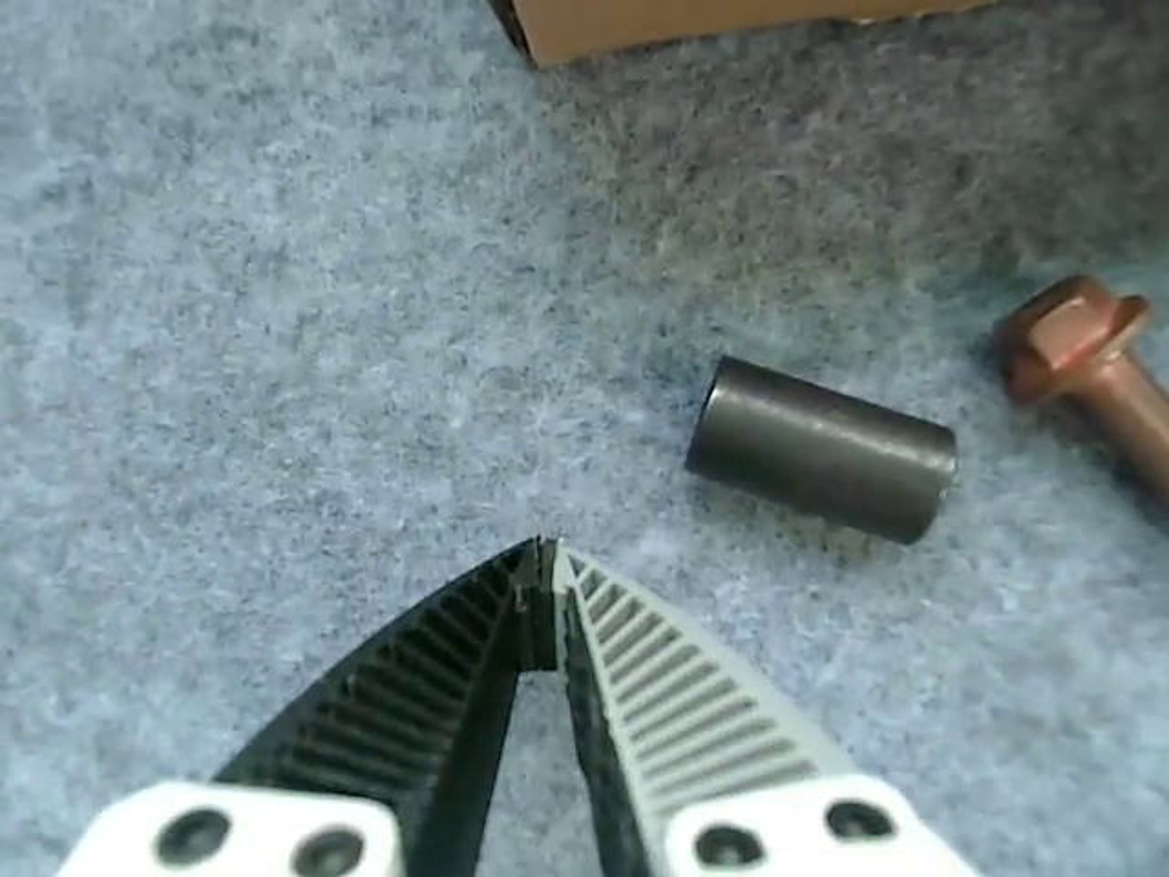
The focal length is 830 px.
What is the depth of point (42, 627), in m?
0.129
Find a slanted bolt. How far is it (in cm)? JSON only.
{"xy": [1069, 337], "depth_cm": 10.0}
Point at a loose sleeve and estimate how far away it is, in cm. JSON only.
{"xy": [824, 450], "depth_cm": 10.4}
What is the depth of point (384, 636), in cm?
10.1
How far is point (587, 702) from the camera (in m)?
0.101
